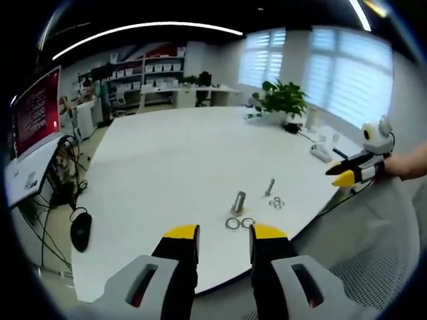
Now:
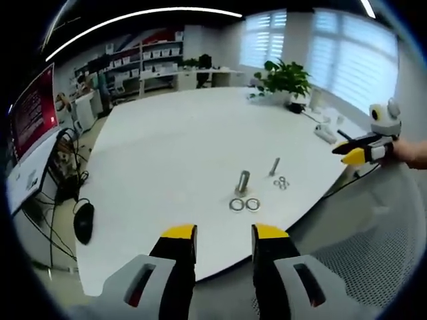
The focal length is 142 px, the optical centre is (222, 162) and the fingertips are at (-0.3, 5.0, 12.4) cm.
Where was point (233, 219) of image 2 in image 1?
[229, 237]
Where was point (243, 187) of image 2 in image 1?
[239, 207]
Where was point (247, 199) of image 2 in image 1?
[243, 218]
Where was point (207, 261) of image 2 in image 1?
[205, 275]
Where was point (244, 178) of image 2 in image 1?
[240, 198]
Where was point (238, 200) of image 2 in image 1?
[234, 219]
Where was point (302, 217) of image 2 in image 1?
[296, 236]
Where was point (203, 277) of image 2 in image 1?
[201, 291]
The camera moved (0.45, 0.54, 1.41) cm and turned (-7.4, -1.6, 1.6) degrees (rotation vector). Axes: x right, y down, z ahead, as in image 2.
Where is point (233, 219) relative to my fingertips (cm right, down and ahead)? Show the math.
In image 1: (229, 237)
Lens distortion: small
With the camera's turn undone = (229, 237) rotated by (7.4, 1.6, -1.6) degrees = (234, 215)
Disparity in y = 215 - 219 = -4 px, too small to triangulate
Depth by eye ≈ 28.2 cm
Right of the camera ≈ 2.3 cm
Down from the camera ≈ 12.0 cm
Offset = (right, down, depth) - fingertips = (2.3, 12.0, 28.2) - (-0.3, 5.0, 12.4) = (2.6, 7.0, 15.8) cm
If I closed now, would that point be between the fingertips? no
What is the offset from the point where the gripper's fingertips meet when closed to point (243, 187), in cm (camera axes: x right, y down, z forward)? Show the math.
In image 1: (239, 207)
Lens distortion: small
With the camera's turn undone = (239, 207) rotated by (7.4, 1.6, -1.6) degrees = (243, 187)
Disparity in x = 243 - 243 = 0 px, too small to triangulate
Depth by eye ≈ 31.1 cm
Right of the camera ≈ 4.8 cm
Down from the camera ≈ 5.6 cm
Offset = (right, down, depth) - fingertips = (4.8, 5.6, 31.1) - (-0.3, 5.0, 12.4) = (5.1, 0.6, 18.7) cm
If I closed now, would that point be between the fingertips? no
